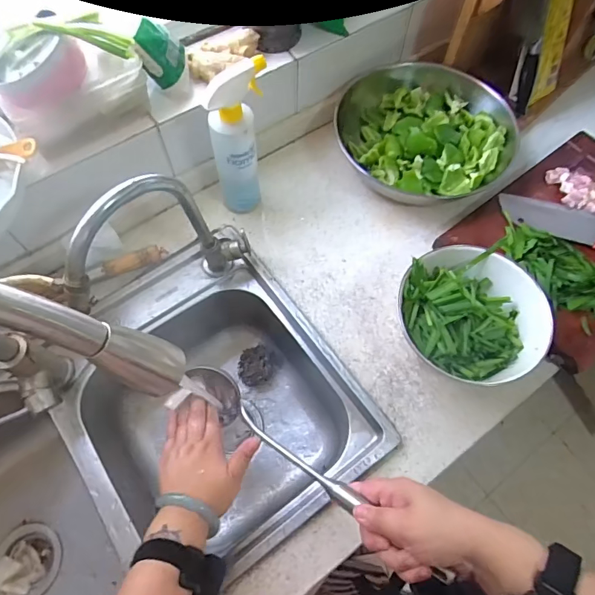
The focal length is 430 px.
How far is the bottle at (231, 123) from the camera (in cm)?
64.3
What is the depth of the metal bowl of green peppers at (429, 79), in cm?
75.9
